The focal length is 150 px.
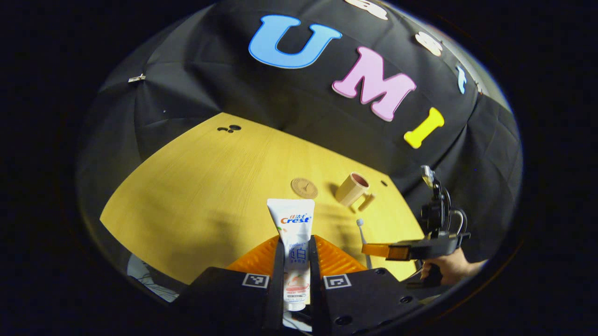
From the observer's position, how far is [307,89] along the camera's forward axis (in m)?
0.534

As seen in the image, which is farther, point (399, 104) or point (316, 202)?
point (399, 104)

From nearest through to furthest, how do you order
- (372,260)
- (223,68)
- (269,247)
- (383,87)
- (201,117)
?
(269,247) < (372,260) < (223,68) < (383,87) < (201,117)

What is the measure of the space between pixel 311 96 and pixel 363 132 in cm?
32.3

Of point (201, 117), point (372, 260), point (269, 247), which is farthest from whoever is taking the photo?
point (201, 117)

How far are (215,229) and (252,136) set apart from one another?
17.87 inches

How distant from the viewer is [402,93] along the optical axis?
480 millimetres

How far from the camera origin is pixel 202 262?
0.590 feet

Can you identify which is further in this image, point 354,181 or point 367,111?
point 367,111

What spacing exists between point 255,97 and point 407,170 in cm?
101.4

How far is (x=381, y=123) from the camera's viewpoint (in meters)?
0.621

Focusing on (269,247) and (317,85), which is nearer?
(269,247)

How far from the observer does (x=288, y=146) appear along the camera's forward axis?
2.100ft

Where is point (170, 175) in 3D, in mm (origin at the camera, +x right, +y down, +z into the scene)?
(-331, 9, 279)

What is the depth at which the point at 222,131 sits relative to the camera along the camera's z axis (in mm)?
527

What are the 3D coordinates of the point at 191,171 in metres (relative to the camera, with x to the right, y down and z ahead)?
(-0.288, -0.003, 0.325)

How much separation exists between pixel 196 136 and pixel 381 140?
2.791 ft

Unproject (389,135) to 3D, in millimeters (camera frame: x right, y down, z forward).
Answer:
(477, -224, 663)

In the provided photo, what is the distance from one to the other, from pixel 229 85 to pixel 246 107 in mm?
158

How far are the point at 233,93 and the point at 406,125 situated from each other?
2.869ft

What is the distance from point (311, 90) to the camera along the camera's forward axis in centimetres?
53.6

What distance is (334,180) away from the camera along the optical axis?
581 millimetres

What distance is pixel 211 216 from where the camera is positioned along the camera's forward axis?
267 millimetres
